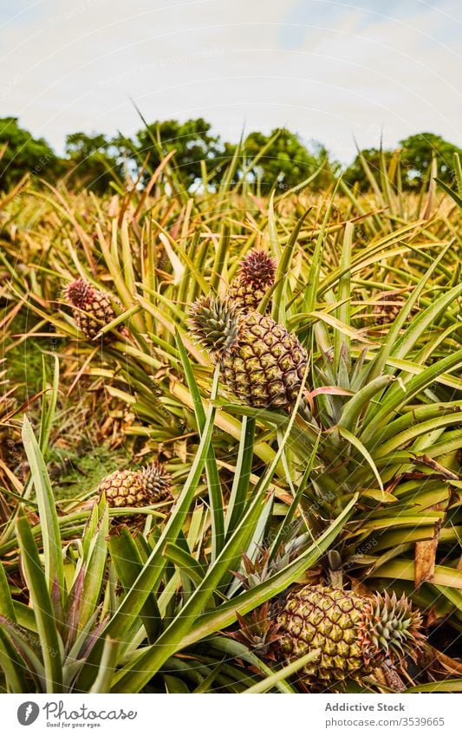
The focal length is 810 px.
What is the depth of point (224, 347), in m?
1.23
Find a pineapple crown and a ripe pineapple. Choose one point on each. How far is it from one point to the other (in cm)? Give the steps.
Pineapple crown: at (390, 627), depth ≈ 128.0 cm
Ripe pineapple: at (346, 632), depth ≈ 124.8 cm
Gap across the image ≈ 7.4 cm
Depth gap = 128.0 - 124.8 = 3.2 cm
Distance = √(gap across the image² + depth gap²) = √(7.4² + 3.2²) = 8.1 cm
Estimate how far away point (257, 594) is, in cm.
126.9
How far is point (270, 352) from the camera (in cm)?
123.5
